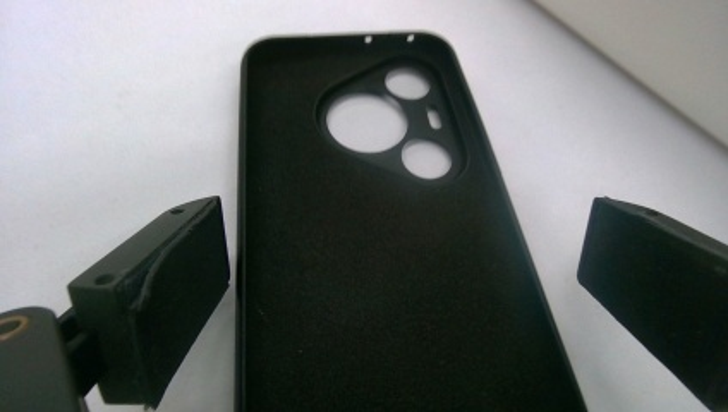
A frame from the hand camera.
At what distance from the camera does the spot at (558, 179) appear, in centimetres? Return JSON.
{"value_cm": 12.8}
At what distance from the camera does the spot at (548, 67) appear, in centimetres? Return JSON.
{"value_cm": 15.7}
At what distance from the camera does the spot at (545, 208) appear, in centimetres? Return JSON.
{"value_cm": 12.2}
